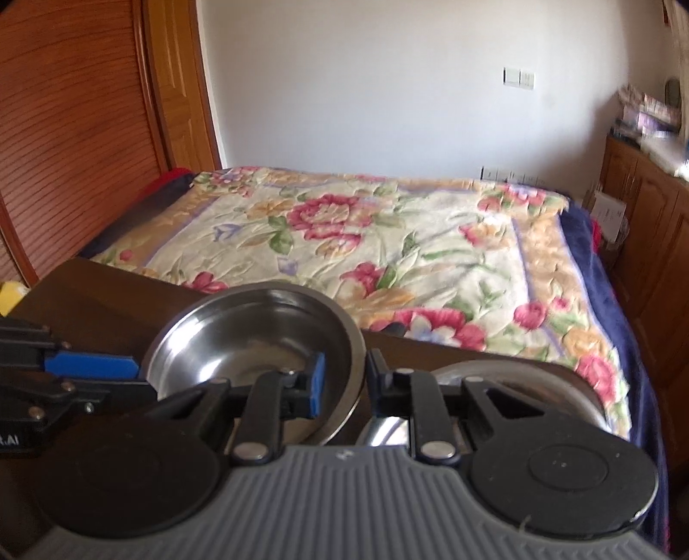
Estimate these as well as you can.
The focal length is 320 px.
What's the range from the camera to point [568, 57]? (Unit: cm) Round it. Just the number.
Answer: 104
please estimate depth for point [552, 150]
(Unit: cm) Round it. Just the number.
Answer: 141
what depth is point [579, 177] at
(Unit: cm) Round it. Just the number.
Answer: 143
Out of point [297, 36] and point [308, 137], which is closer in?
Answer: point [297, 36]
how far behind point [551, 320], depth-wise, is point [522, 52]? (Unit: cm) Round it. Just the number.
Answer: 59
Judging from the image, how far is point [579, 177] from point [568, 57]? (Unit: cm) Round it. Just the number.
Answer: 72
